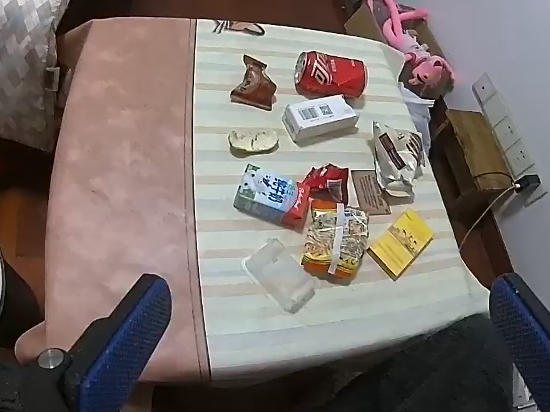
1. Is the pink plush toy lost if only the left half of the frame is kept?
yes
2. If a point cloud filter discards everything beyond a cutoff distance, which of the brown wrapper or the pink plush toy could survive while the other is cut?
the brown wrapper
3. Which of the brown wrapper or the yellow packet at (400,244) sits with a smaller gap to the image's upper border?
the brown wrapper
4. Suppose you tipped the photo onto its side so its top edge faced right. Which of the pink plush toy or the yellow packet at (400,244) would sit nearer the left edge?
the yellow packet
5. If the arm swaps the places of the yellow packet at (400,244) and the brown wrapper, which way does the brown wrapper travel in the image, left or right?
right
6. After turning the printed photo 180 degrees, which side of the yellow packet at (400,244) is the brown wrapper on, left or right?
right
